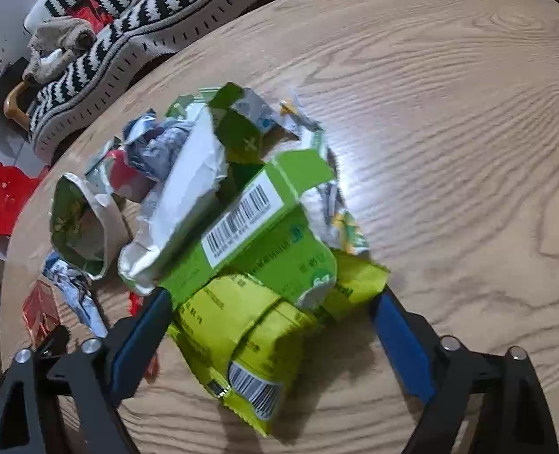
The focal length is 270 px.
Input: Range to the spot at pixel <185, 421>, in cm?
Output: about 12.9 centimetres
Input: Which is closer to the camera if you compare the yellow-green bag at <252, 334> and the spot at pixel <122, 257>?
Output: the yellow-green bag at <252, 334>
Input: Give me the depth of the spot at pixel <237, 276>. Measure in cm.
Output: about 10.4 centimetres
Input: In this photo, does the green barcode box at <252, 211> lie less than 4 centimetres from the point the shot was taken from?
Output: no
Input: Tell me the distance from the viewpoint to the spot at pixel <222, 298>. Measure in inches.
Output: about 4.0 inches
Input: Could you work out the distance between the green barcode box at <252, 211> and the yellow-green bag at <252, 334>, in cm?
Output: about 4.6 centimetres
